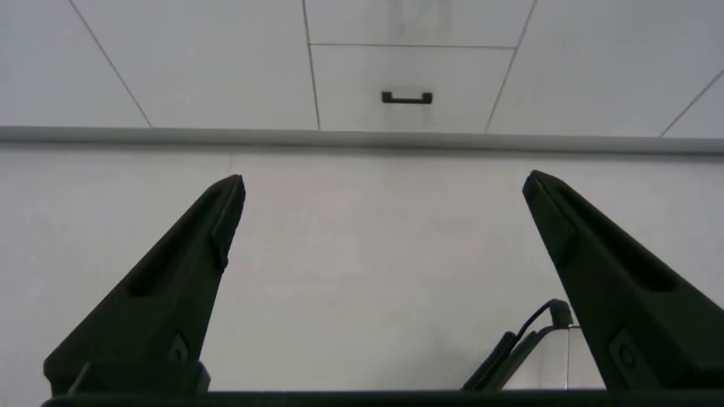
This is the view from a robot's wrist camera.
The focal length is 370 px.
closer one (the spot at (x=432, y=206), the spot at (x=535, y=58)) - The spot at (x=535, y=58)
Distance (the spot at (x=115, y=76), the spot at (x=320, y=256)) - 20.7 inches
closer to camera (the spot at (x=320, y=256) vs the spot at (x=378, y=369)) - The spot at (x=378, y=369)
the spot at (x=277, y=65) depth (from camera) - 26.1 inches
